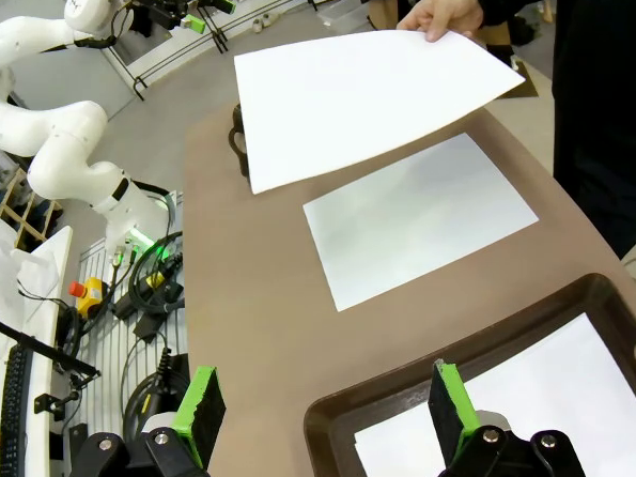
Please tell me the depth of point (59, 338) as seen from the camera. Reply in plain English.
89.1 cm.

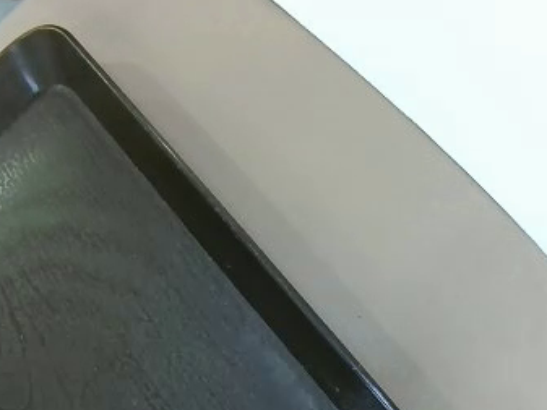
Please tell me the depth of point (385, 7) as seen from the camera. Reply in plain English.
28.7 cm.

